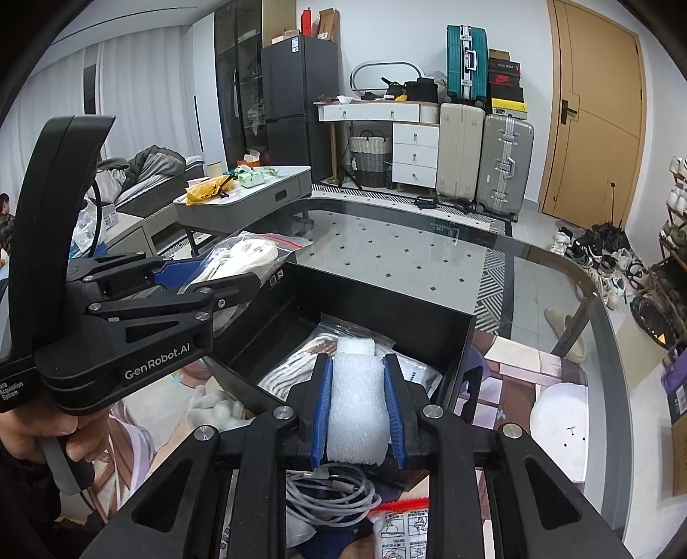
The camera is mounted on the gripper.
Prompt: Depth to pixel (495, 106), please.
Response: Roughly 123.0 cm.

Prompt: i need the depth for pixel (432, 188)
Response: Close to 179.4 cm.

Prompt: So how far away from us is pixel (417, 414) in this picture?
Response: Approximately 8.0 cm.

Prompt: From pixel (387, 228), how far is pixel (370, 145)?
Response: Straight line: 166.8 cm.

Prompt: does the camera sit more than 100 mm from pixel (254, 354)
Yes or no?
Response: Yes.

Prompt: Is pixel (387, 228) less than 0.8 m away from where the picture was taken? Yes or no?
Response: Yes.

